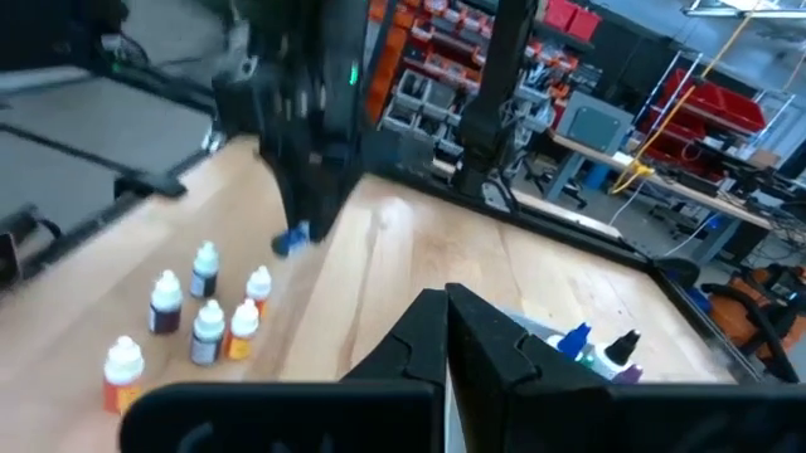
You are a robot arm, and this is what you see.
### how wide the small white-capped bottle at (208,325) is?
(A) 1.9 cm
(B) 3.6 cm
A

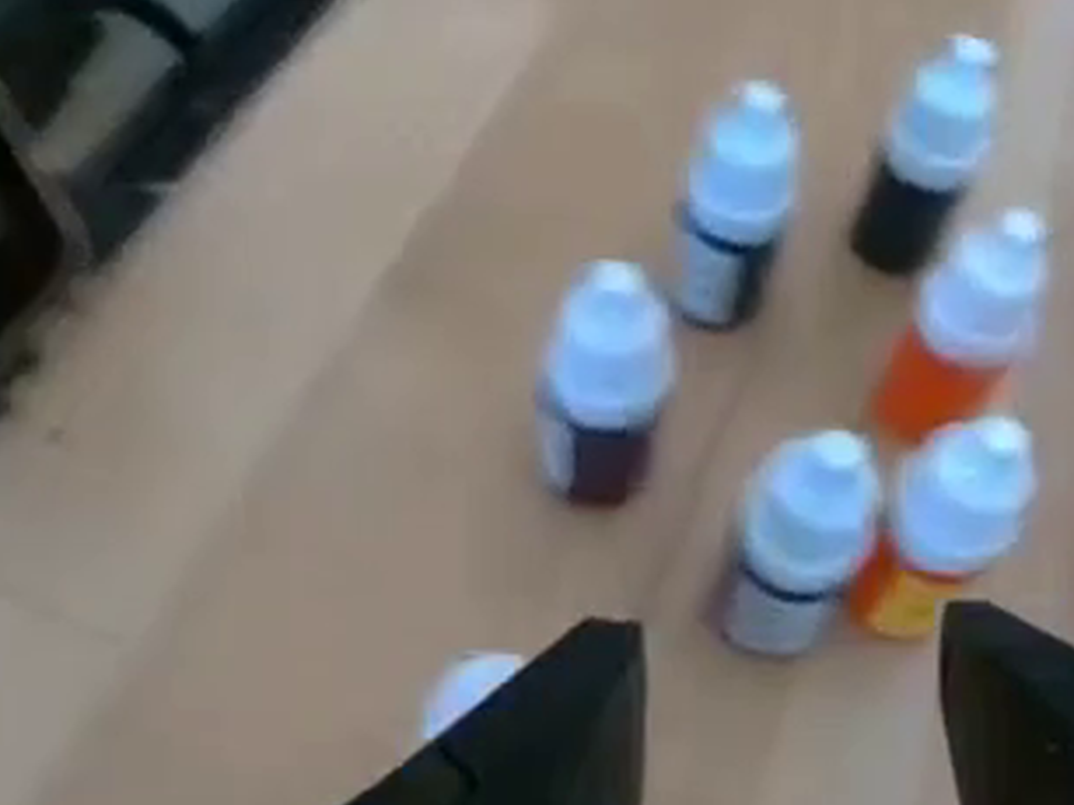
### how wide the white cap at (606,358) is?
1.7 cm

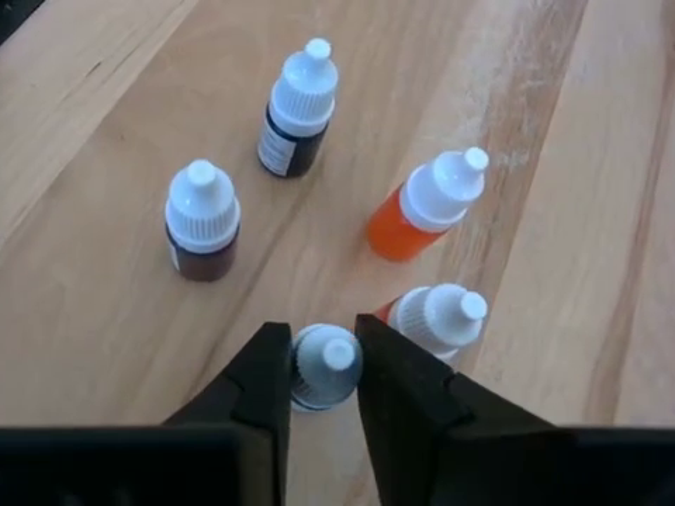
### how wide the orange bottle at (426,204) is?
1.7 cm

